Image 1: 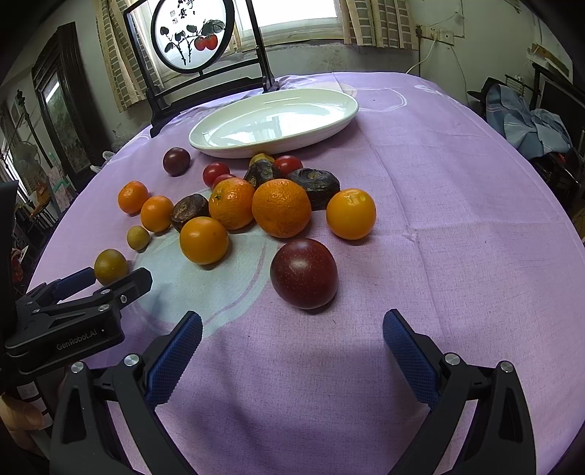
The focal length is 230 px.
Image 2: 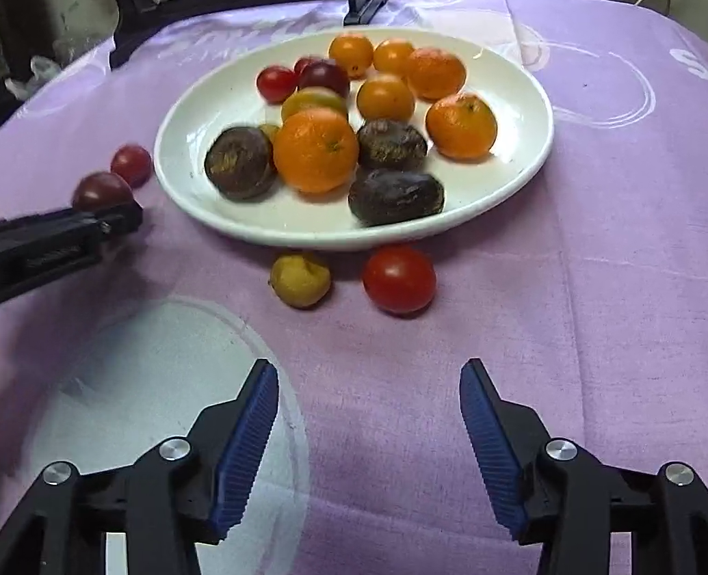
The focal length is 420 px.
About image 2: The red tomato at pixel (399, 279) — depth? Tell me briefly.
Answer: Its depth is about 173 mm.
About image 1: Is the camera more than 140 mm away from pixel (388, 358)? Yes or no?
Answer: No.
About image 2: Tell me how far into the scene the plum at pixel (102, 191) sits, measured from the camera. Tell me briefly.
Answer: About 208 mm.
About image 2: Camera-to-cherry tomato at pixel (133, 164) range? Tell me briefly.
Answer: I'd say 262 mm.
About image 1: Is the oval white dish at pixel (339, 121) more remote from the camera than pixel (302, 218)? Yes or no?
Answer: Yes.
